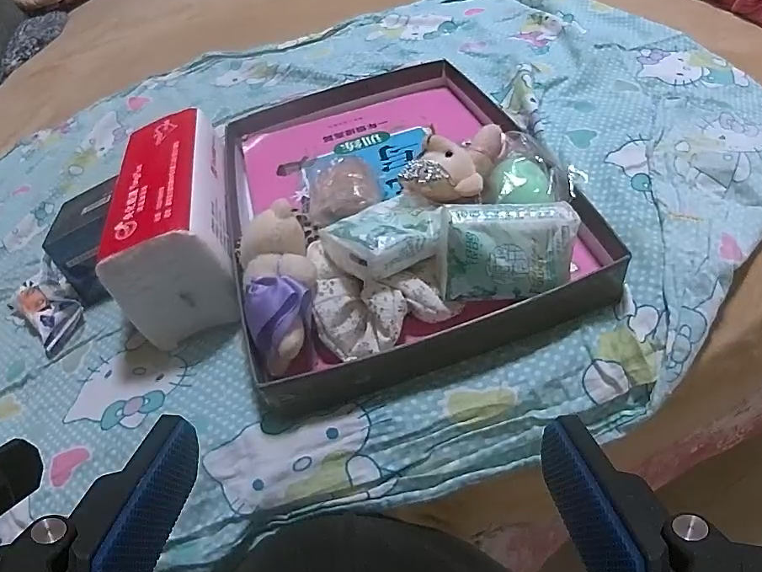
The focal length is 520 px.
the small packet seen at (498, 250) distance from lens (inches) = 10.7
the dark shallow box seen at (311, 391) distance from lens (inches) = 10.8
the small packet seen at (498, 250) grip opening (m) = 0.052
